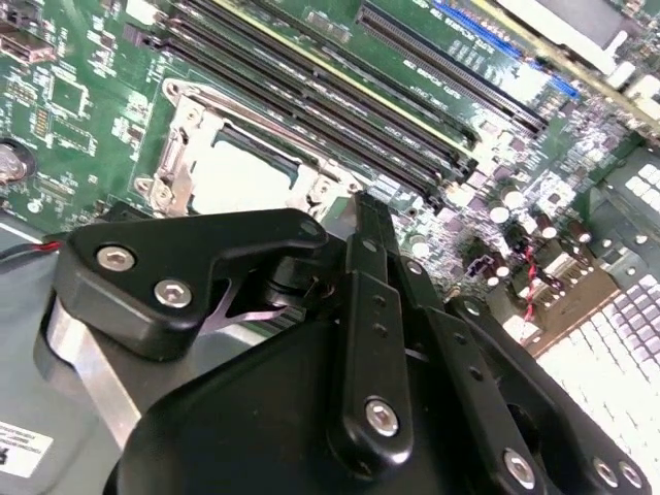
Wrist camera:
[request] For my depth test, please say which of pixel <245, 84> and pixel <239, 411> is the farther object. Return JSON.
[reply] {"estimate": "pixel <245, 84>"}
[request] Please tell me the depth of pixel <80, 265> as seen from the camera. Measure in cm. Return JSON.
[reply] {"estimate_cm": 6.9}
[request] ok so pixel <98, 80> and pixel <178, 322>, which one is further away from the camera in this shot
Return JSON.
[reply] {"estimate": "pixel <98, 80>"}
